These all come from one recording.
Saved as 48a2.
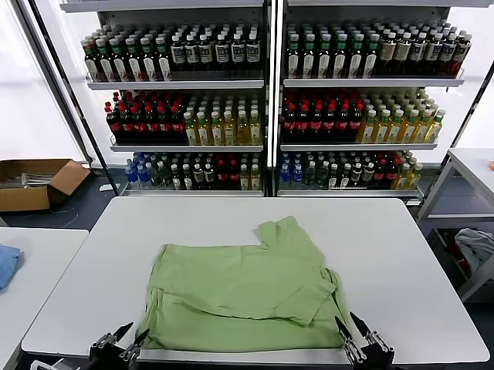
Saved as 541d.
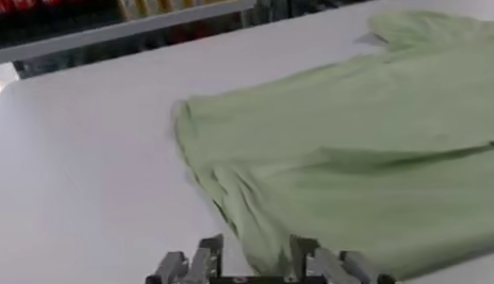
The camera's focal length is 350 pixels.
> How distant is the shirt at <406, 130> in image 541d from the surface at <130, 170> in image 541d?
about 29.7 centimeters
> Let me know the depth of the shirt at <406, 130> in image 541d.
about 37.3 centimeters
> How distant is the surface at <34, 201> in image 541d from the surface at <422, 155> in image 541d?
about 38.6 centimeters
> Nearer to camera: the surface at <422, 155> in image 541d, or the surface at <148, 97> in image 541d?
the surface at <422, 155> in image 541d
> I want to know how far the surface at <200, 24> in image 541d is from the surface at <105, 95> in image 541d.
about 89.9 centimeters
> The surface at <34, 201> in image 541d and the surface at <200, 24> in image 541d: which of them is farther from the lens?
the surface at <200, 24> in image 541d
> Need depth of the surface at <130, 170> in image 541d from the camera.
about 37.6 centimeters
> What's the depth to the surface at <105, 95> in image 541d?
about 52.9 centimeters
